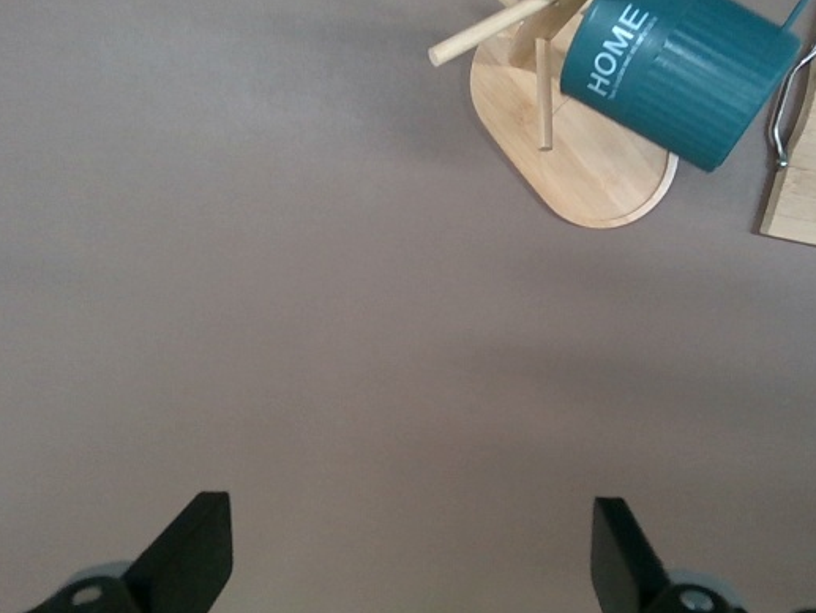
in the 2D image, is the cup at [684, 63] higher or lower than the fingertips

Higher

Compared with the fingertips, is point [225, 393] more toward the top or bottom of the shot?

Top

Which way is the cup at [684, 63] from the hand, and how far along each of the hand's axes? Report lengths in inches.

Right: 4.8 inches; up: 6.5 inches; forward: 5.8 inches

